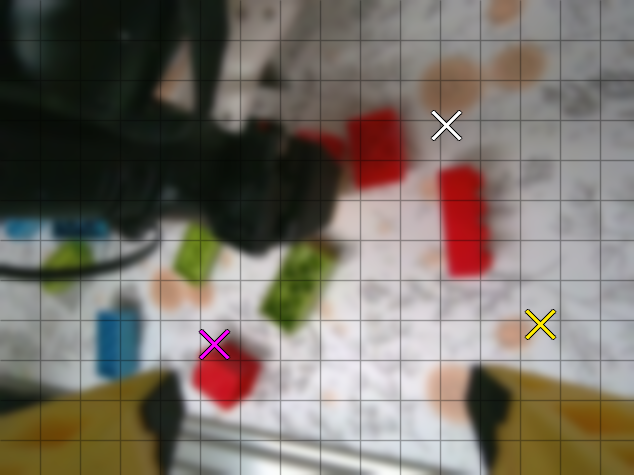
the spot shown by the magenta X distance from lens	0.338 meters
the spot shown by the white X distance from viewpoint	0.253 meters
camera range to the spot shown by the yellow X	0.233 meters
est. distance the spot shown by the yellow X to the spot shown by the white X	0.138 meters
